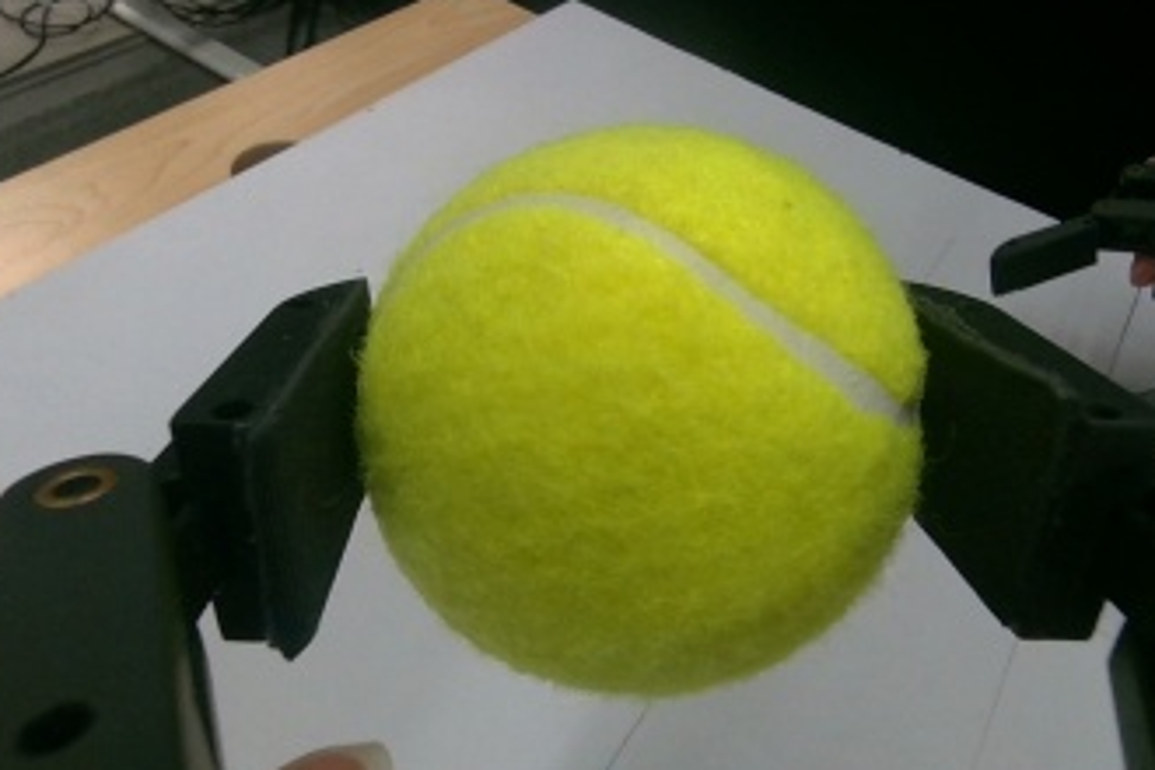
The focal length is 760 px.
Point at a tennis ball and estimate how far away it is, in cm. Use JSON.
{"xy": [635, 418], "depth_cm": 7.8}
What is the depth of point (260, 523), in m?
0.08
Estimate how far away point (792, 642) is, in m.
0.09
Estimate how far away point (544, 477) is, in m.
0.08
